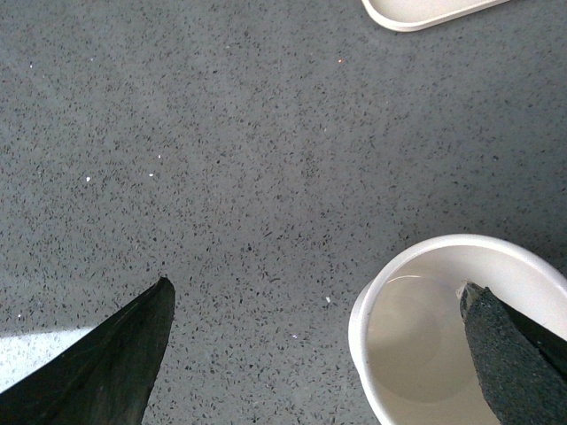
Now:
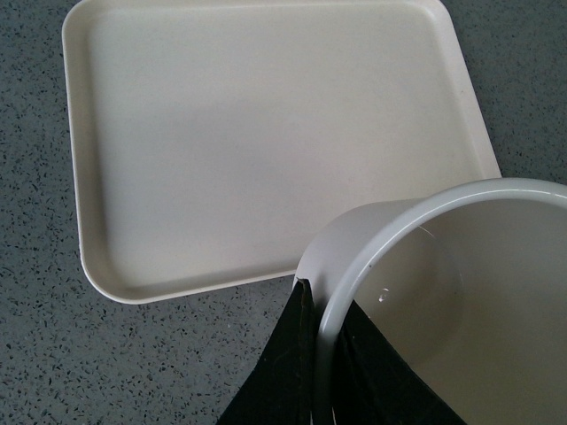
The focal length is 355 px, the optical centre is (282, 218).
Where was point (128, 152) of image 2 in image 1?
out of view
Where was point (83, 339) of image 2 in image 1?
[381, 62]
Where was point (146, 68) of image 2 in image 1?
out of view
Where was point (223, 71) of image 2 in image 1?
out of view
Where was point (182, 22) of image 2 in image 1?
out of view
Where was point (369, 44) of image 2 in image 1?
out of view
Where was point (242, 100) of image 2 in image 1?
out of view
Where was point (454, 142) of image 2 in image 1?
out of view
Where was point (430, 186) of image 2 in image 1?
out of view
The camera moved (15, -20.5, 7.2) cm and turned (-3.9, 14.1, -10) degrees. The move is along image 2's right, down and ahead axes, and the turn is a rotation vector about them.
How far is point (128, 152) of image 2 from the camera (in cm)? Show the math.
In image 1: out of view, so can't triangulate
Depth by eye ~ 24.1 cm
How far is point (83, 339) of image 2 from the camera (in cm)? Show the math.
In image 1: (381, 62)
Lens distortion: small
Without the rotation = (381, 62) rotated by (3.9, -14.1, 10) degrees = (320, 52)
Parallax in y = 52 - 339 = -287 px
Pixels from centre = 52 - 218 = -166 px
Depth = (focal length * move down - pixels from centre * move ahead) / parallax = (355 * (-20.5) - (-166) * 7.2) / (-287) = (-7277.5 - (-1195.2)) / (-287) = -6082.3 / (-287) = 21.2 cm
